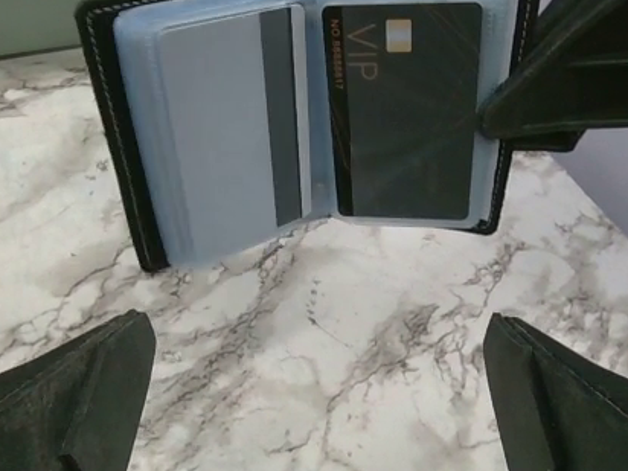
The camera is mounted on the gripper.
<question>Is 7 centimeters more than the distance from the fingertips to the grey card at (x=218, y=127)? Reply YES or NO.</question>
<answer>NO.</answer>
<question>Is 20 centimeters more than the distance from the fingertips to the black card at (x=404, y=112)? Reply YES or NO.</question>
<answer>YES.</answer>
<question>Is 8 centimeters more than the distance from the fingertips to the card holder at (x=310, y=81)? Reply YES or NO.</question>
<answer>NO.</answer>
